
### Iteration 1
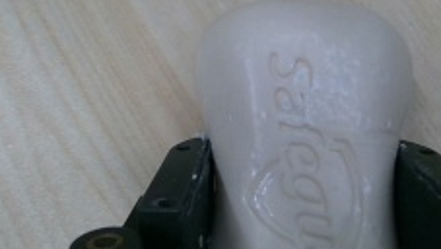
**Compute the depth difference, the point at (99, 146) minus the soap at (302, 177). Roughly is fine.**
~4cm

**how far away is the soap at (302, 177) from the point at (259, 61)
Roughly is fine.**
~2cm

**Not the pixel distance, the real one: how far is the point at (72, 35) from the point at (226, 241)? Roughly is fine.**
~8cm

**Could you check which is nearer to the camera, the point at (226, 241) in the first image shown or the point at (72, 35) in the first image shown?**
The point at (226, 241) in the first image shown


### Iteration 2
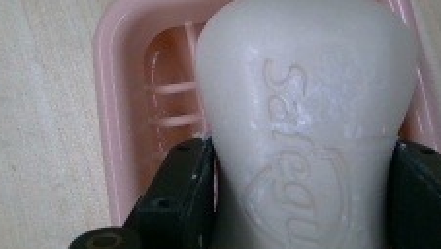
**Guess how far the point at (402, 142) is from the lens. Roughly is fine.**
~8cm

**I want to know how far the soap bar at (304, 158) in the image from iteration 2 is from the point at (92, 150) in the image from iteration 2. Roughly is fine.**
~9cm

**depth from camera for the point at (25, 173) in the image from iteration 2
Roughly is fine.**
~14cm

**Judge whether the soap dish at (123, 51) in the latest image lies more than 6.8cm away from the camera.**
Yes

